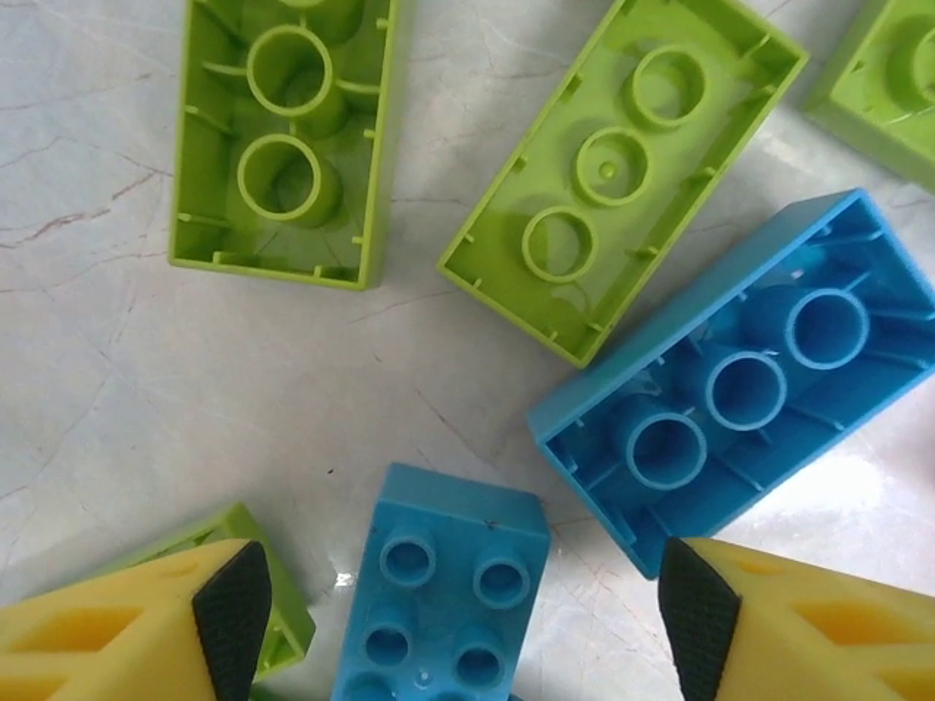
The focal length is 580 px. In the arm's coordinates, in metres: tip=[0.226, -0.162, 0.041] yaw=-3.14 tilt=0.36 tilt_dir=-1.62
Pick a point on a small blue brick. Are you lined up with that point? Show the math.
Small blue brick: at (444, 599)
Spot straight below the gripper: (463, 553)
Offset right in the picture ≈ -0.003 m
Offset up in the picture ≈ -0.008 m
Picture right, in the arm's axes = (cos(yaw), sin(yaw)) = (cos(-3.14), sin(-3.14)) = (-1.000, -0.002)
Picture up, in the arm's axes = (-sin(yaw), cos(yaw)) = (0.002, -1.000)
Move = offset right × picture right + offset up × picture up = -0.003 × (-1.000, -0.002) + (-0.008) × (0.002, -1.000) = (0.003, 0.008) m
Target = tip + move = (0.226, -0.162) + (0.003, 0.008) = (0.229, -0.154) m
Length of the move = √(0.003² + 0.008²) = 0.009 m
Lined up (within 0.02 m)? 0.009 < 0.02, so yes
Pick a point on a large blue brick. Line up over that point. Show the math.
Large blue brick: at (747, 387)
Spot straight below the gripper: (463, 553)
Offset right in the picture ≈ 0.049 m
Offset up in the picture ≈ 0.029 m
Picture right, in the arm's axes = (cos(yaw), sin(yaw)) = (cos(-3.14), sin(-3.14)) = (-1.000, -0.002)
Picture up, in the arm's axes = (-sin(yaw), cos(yaw)) = (0.002, -1.000)
Move = offset right × picture right + offset up × picture up = 0.049 × (-1.000, -0.002) + 0.029 × (0.002, -1.000) = (-0.049, -0.029) m
Target = tip + move = (0.226, -0.162) + (-0.049, -0.029) = (0.177, -0.191) m
Length of the move = √((-0.049)² + (-0.029)²) = 0.057 m
Lined up before the move (within 0.02 m)? 0.057 ≥ 0.02, so no
